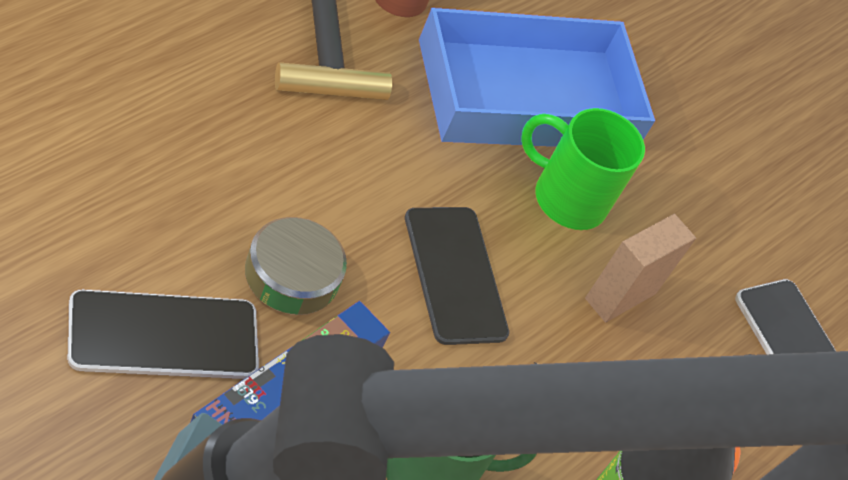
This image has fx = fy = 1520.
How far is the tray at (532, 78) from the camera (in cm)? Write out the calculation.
Physical size ≈ 22.1 cm
Edge pixels: (427, 74), (642, 83)
Size in the image = sqrt((642 - 427)^2 + (83 - 74)^2) = 215 px
Depth = focal length * physical size / size in the image = 1520 * 22.1 / 215 = 156.2 cm
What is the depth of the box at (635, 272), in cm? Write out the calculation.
Physical size ≈ 11.7 cm
Edge pixels: (602, 318), (676, 216)
Size in the image = sqrt((676 - 602)^2 + (318 - 216)^2) = 126 px
Depth = focal length * physical size / size in the image = 1520 * 11.7 / 126 = 141.1 cm
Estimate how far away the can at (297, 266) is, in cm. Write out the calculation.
Physical size ≈ 8.3 cm
Edge pixels: (249, 250), (341, 281)
Size in the image = sqrt((341 - 249)^2 + (281 - 250)^2) = 97 px
Depth = focal length * physical size / size in the image = 1520 * 8.3 / 97 = 130.1 cm
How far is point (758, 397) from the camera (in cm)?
66.6
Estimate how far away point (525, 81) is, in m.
1.558
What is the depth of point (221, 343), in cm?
127.1
